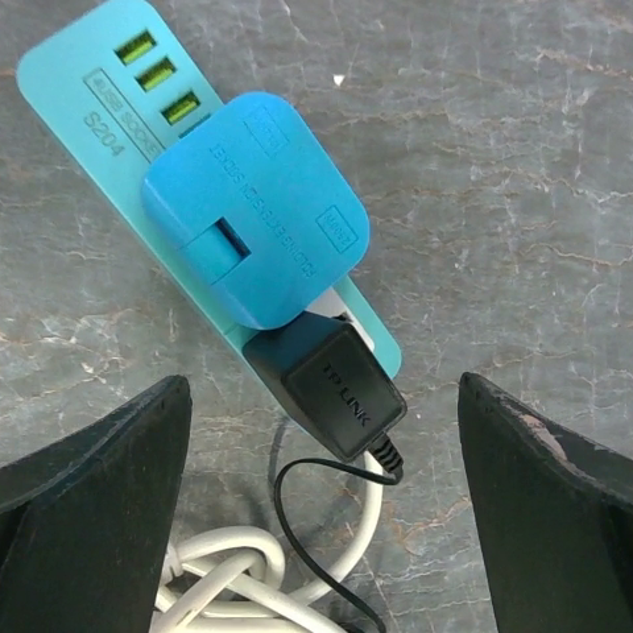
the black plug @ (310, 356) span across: 1 in.
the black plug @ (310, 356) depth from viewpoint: 6 in.
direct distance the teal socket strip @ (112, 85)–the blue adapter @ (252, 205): 2 in.
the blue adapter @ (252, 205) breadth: 2 in.
